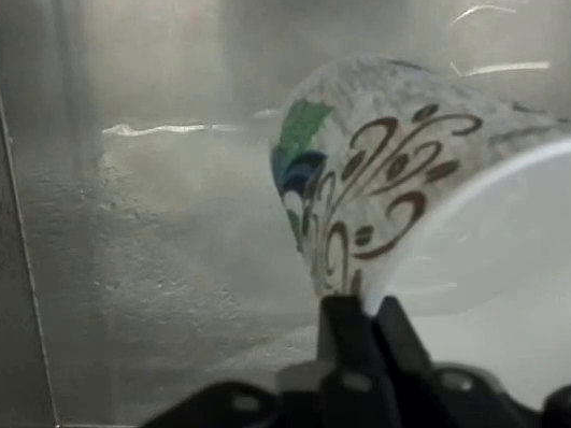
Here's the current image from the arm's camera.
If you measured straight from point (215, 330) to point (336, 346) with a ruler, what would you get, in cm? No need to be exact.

34 cm

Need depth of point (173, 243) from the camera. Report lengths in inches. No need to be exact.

18 in

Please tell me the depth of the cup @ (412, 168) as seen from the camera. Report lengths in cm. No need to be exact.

17 cm

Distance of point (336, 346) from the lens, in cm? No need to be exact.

14 cm

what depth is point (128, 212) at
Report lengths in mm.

441 mm

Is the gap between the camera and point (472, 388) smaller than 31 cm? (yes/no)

yes

